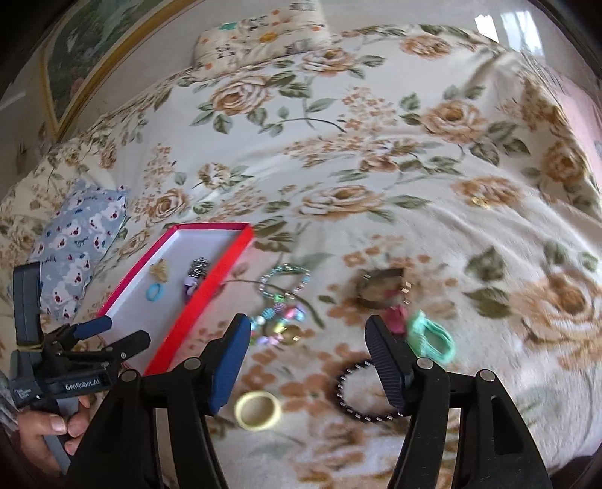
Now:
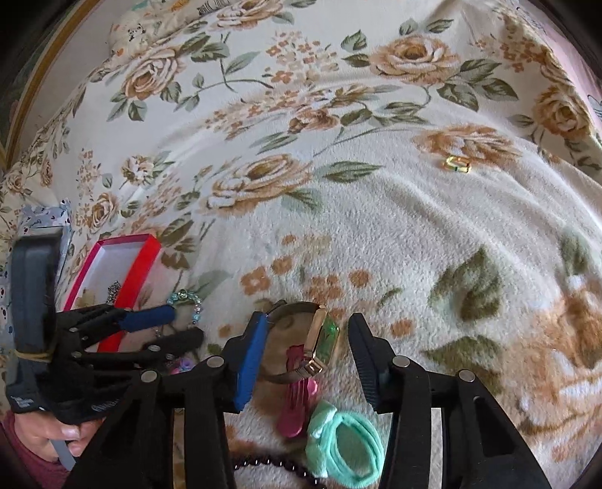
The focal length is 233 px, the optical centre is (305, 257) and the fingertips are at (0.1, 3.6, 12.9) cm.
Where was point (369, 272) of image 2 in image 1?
[429, 256]
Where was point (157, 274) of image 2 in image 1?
[252, 255]
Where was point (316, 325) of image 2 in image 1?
[402, 279]
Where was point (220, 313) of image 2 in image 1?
[328, 277]
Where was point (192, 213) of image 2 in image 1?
[284, 216]
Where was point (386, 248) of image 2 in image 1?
[438, 245]
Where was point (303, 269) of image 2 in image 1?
[388, 253]
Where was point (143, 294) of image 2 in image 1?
[237, 268]
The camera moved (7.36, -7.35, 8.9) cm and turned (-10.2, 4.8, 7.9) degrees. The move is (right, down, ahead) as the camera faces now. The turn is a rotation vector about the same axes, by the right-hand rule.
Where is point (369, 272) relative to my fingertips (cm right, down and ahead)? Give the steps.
Match in image 1: (429, 256)
Lens distortion: significant, but it mostly cancels in the depth
Corrected for the turn = (429, 256) rotated by (10.2, -4.8, -7.9) degrees = (403, 199)
Shift in y = 199 - 272 = -73 px
Pixels from centre = 199 - 257 = -58 px
Depth = (focal length * move down - pixels from centre * move ahead) / shift = (233 * (-7.35) - (-58) * 8.9) / (-73) = (-1712.55 - (-516.2)) / (-73) = -1196.35 / (-73) = 16.4 cm
Right of the camera = (x - centre x) * depth / focal length = (369 - 305) * 16.4 / 233 = 4.5 cm
Down from the camera = (y - centre y) * depth / focal length = (272 - 257) * 16.4 / 233 = 1.1 cm
Offset = (right, down, depth) - fingertips = (4.5, 1.1, 16.4) - (0.1, 3.6, 12.9) = (4.4, -2.5, 3.5) cm
If I closed now, would that point be between the fingertips? no
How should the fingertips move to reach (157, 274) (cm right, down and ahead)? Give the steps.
Match in image 1: (252, 255)
Lens distortion: too large to triangulate
Depth ≈ 25.0 cm
Right of the camera ≈ -18.7 cm
Down from the camera ≈ 2.1 cm
Offset = (right, down, depth) - fingertips = (-18.7, 2.1, 25.0) - (0.1, 3.6, 12.9) = (-18.8, -1.5, 12.1) cm
If I closed now, would that point be between the fingertips? no
